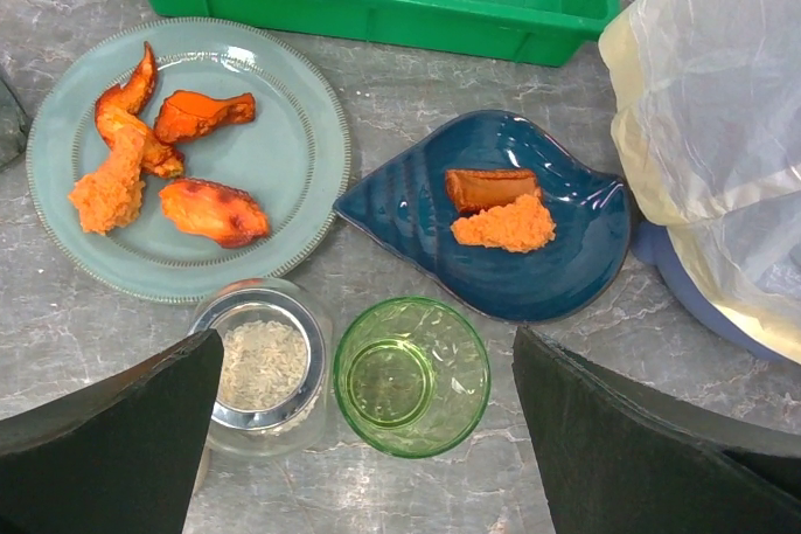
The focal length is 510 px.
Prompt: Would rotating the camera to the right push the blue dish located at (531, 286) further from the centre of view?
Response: No.

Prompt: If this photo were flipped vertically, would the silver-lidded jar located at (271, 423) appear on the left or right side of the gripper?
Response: Left.

